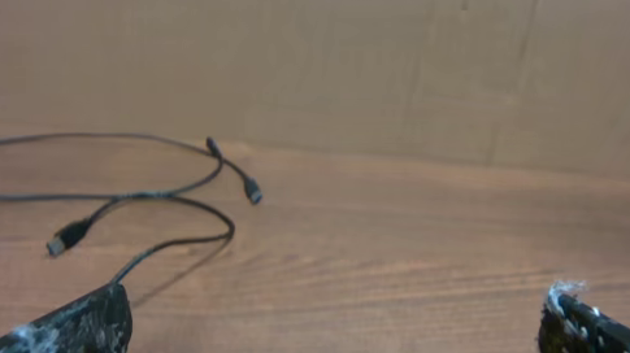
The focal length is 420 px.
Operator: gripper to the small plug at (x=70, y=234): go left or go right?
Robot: Left.
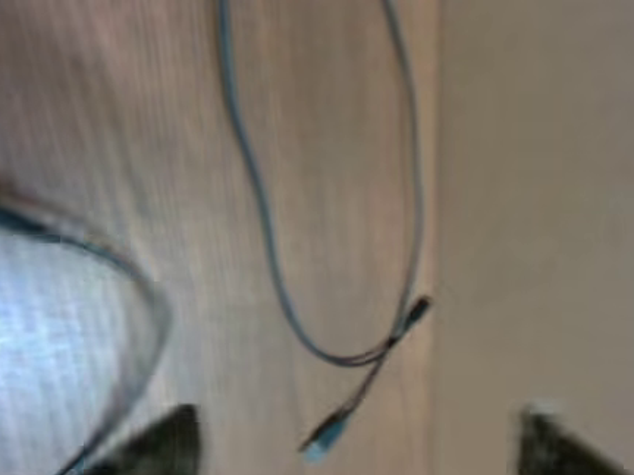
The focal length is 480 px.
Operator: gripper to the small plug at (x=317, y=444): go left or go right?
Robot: Left.
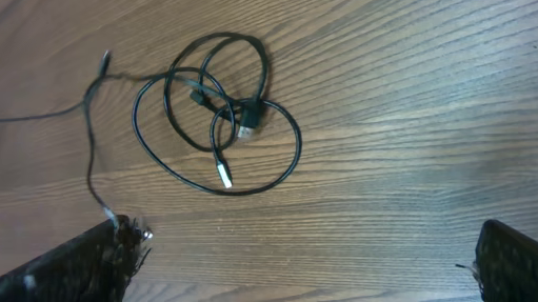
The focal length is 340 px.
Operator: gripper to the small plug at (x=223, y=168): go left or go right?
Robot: Left.
